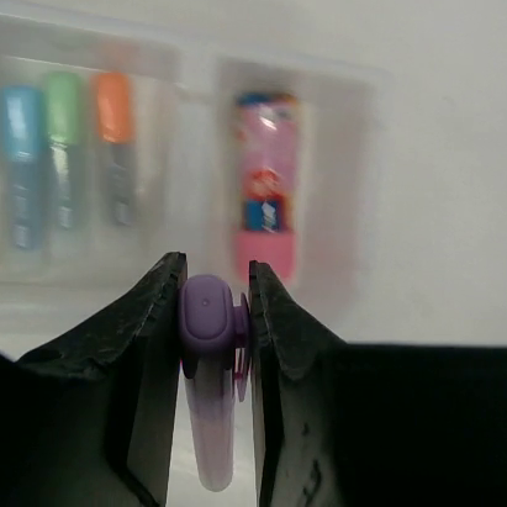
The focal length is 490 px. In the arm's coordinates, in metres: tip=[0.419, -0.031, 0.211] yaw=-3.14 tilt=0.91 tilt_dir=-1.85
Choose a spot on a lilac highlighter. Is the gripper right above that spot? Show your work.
Lilac highlighter: pixel (214, 325)
Going straight down, the gripper lands at: (136, 233)
Error right in the picture ≈ -0.009 m (measured in the arm's xy plane; from this camera angle, the point appears right of the landing spot)
Error up in the picture ≈ -0.010 m
Picture right, in the arm's axes = (cos(yaw), sin(yaw)) = (cos(-3.14), sin(-3.14)) = (-1.000, -0.002)
Picture up, in the arm's axes = (-sin(yaw), cos(yaw)) = (0.002, -1.000)
Move = error right × picture right + error up × picture up = -0.009 × (-1.000, -0.002) + (-0.010) × (0.002, -1.000) = (0.009, 0.010) m
Goal = tip + move = (0.419, -0.031) + (0.009, 0.010) = (0.428, -0.021) m
Distance to move = √(0.009² + 0.010²) = 0.013 m
Lined up (within 0.02 m)? 0.013 < 0.02, so yes
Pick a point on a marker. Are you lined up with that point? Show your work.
Marker: pixel (21, 123)
Going straight down, the gripper lands at: (136, 233)
Error right in the picture ≈ -0.070 m
Error up in the picture ≈ 0.066 m
Picture right, in the arm's axes = (cos(yaw), sin(yaw)) = (cos(-3.14), sin(-3.14)) = (-1.000, -0.002)
Picture up, in the arm's axes = (-sin(yaw), cos(yaw)) = (0.002, -1.000)
Move = error right × picture right + error up × picture up = -0.070 × (-1.000, -0.002) + 0.066 × (0.002, -1.000) = (0.070, -0.066) m
Goal = tip + move = (0.419, -0.031) + (0.070, -0.066) = (0.489, -0.097) m
Distance to move = √(0.070² + (-0.066)²) = 0.096 m
Lined up (within 0.02 m)? 0.096 ≥ 0.02, so no
